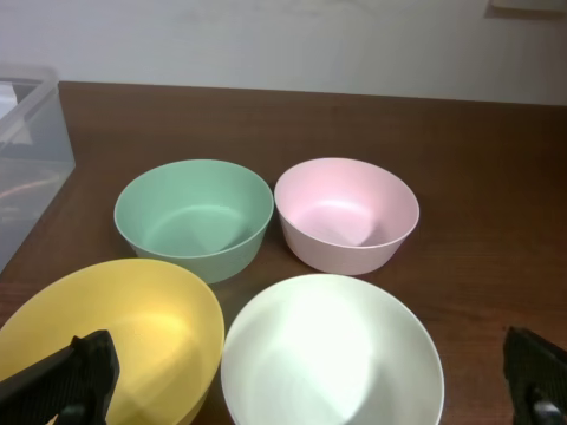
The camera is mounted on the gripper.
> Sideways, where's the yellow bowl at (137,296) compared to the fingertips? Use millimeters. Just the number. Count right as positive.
-109
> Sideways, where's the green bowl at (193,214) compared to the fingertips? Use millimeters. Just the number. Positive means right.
-102
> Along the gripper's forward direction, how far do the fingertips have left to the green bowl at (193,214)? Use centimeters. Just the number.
25.0
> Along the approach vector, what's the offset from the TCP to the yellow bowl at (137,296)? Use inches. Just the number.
5.2
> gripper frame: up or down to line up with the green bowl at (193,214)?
down
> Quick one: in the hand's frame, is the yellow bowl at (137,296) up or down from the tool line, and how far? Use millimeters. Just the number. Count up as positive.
-85
